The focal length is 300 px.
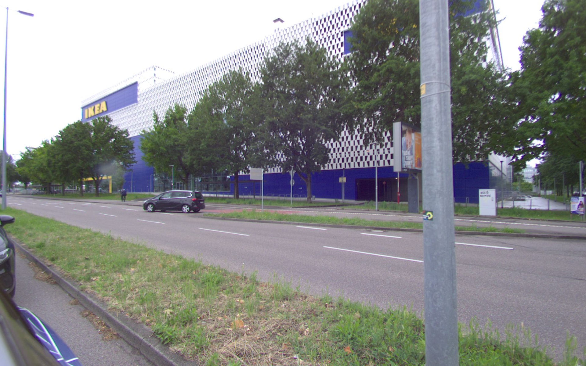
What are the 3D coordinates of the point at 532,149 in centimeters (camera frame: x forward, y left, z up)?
(2256, -1806, 232)

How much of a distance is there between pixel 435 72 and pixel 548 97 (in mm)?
21915

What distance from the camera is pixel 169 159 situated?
1769 inches

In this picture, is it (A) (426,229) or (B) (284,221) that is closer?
(A) (426,229)

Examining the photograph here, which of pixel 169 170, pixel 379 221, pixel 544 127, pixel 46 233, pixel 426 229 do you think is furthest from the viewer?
pixel 169 170

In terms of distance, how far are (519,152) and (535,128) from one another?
2534 millimetres

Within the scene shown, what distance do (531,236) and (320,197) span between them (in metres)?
36.1

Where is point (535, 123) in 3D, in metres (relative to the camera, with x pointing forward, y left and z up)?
(18.56, -15.07, 3.44)

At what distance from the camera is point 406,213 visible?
762 inches

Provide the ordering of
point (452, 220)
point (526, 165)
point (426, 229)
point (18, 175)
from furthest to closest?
point (18, 175) → point (526, 165) → point (452, 220) → point (426, 229)

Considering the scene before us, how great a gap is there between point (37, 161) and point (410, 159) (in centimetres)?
8011

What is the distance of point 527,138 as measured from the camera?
64.7 feet

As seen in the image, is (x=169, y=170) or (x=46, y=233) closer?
(x=46, y=233)

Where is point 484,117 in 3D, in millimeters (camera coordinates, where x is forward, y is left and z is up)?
(20377, -13116, 4206)

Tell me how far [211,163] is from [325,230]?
31836 mm

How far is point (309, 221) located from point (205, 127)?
83.8 ft

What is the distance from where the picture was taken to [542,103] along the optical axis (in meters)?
18.9

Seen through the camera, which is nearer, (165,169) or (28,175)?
(165,169)

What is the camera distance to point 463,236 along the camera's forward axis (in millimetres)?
11038

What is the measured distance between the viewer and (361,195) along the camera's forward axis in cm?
5690

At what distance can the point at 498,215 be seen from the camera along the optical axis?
16.8 metres

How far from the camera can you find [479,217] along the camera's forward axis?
54.6 feet

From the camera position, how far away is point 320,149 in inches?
1083
